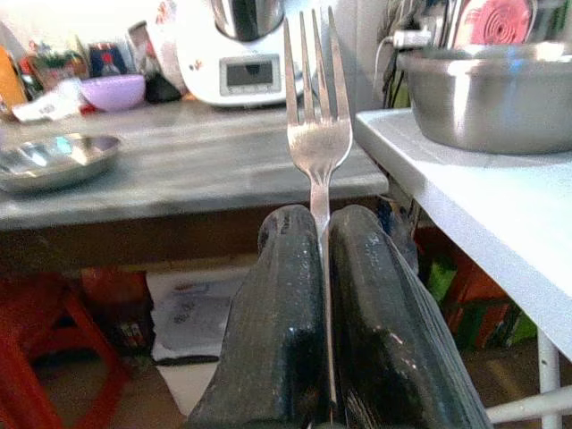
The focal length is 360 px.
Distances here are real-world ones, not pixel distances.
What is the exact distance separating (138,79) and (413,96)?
0.620 meters

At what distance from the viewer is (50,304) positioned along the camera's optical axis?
0.766 metres

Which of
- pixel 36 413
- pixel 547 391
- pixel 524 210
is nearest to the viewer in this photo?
pixel 524 210

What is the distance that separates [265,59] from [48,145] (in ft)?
1.392

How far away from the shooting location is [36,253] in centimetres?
42.1

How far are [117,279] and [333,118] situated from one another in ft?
3.412

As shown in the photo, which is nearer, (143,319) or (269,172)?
(269,172)

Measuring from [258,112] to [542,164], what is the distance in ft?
1.569

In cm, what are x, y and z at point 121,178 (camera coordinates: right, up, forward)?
(-19.6, 3.7, 43.4)

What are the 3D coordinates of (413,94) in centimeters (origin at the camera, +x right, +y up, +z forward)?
(17.6, 15.7, 49.6)

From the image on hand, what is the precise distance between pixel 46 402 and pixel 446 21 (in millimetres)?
1062

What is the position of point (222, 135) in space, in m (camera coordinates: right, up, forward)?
(-0.100, 0.117, 0.574)

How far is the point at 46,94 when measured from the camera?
2.747 ft

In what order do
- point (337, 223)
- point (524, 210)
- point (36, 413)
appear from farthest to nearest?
point (36, 413)
point (524, 210)
point (337, 223)

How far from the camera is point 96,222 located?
39.4cm

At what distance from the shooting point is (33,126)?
759 millimetres

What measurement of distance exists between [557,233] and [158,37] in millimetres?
905

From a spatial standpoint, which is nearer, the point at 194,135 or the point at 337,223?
the point at 337,223

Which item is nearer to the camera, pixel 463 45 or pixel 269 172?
pixel 269 172

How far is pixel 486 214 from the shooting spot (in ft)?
1.006

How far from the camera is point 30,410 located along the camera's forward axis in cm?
69.3

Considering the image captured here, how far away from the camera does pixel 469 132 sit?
0.431m

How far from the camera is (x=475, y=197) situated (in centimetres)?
33.6
